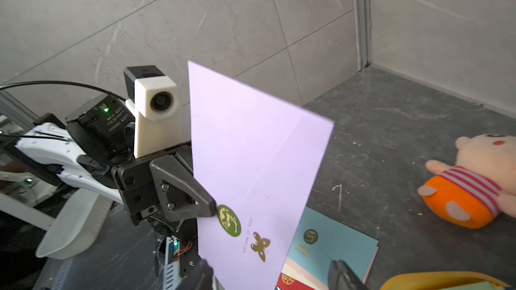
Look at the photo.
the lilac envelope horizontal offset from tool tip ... left by 1 cm
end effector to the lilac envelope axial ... 4 cm
